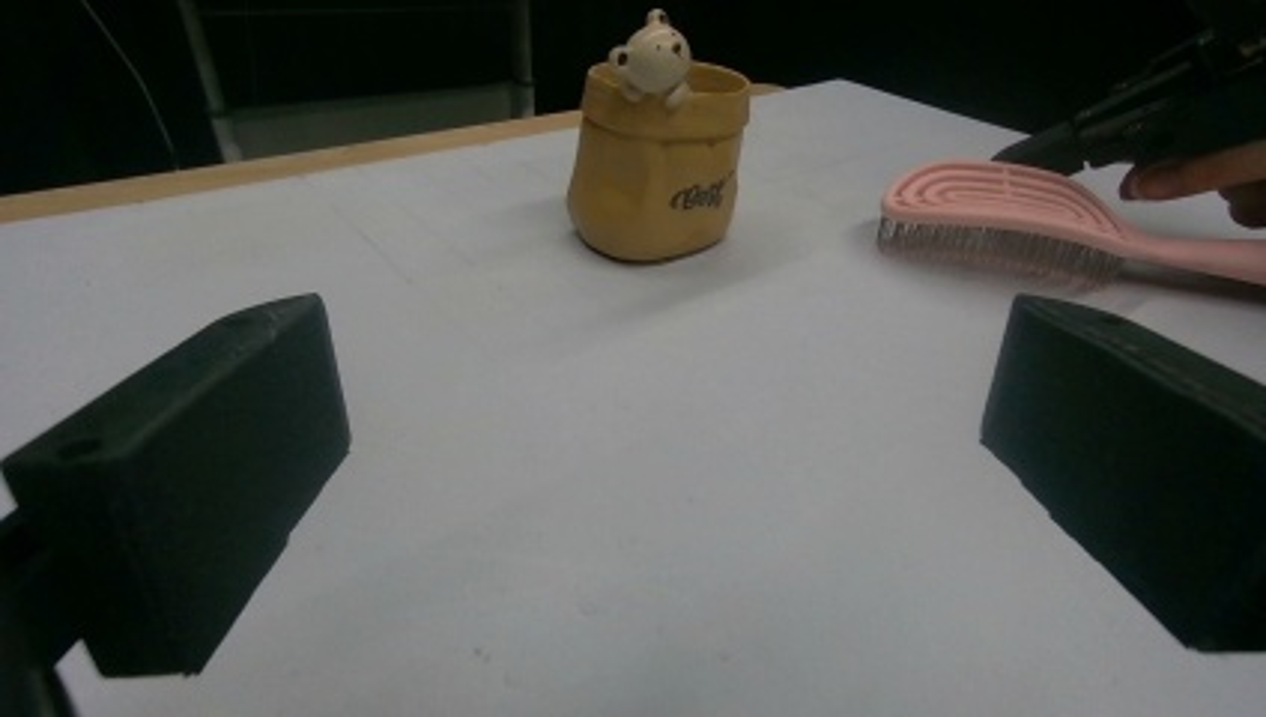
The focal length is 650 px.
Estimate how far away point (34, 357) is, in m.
0.227
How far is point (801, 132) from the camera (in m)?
0.506
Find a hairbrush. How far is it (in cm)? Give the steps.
Position in the image: (989, 216)
Opposite edges: (1066, 283), (1083, 186)
Apparent span = √((1083 - 1066)² + (283 - 186)²) = 98 px
Real span ≈ 5.1 cm
Distance from the camera = focal length × real span / apparent span = 650 × 5.1 / 98 = 33.8 cm
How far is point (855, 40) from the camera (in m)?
1.254
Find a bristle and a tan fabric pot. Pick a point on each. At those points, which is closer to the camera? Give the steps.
Bristle: pixel (1031, 255), depth ≈ 34.3 cm
Tan fabric pot: pixel (652, 192), depth ≈ 28.9 cm
Depths: 28.9 < 34.3
Closer to the camera: tan fabric pot
